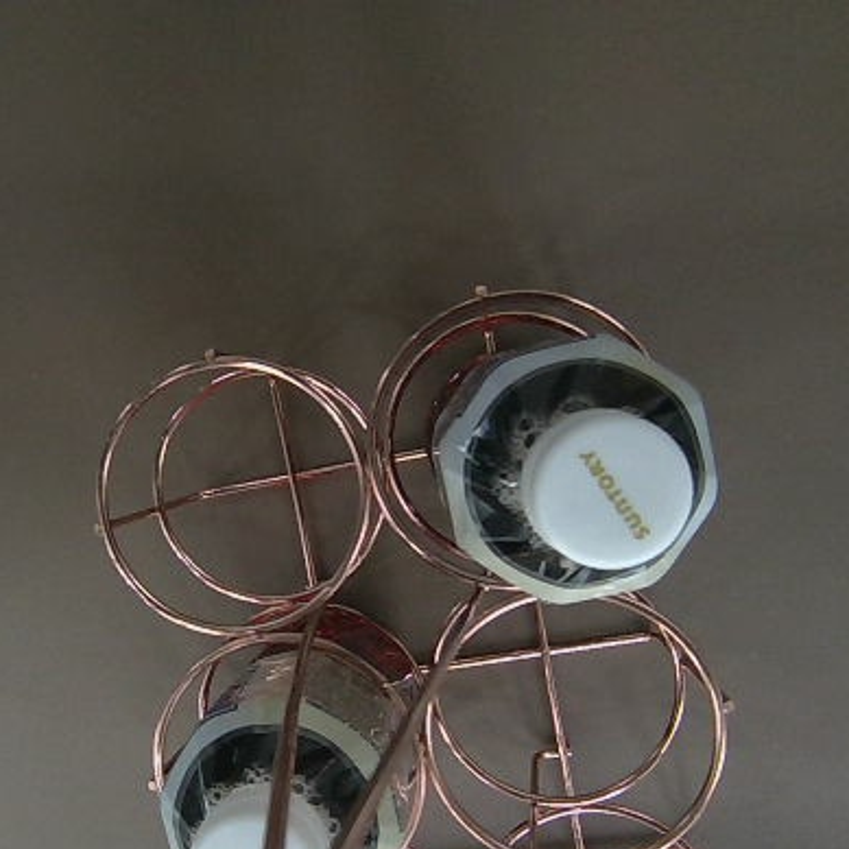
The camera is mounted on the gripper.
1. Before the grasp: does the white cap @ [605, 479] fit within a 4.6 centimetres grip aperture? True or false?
True.
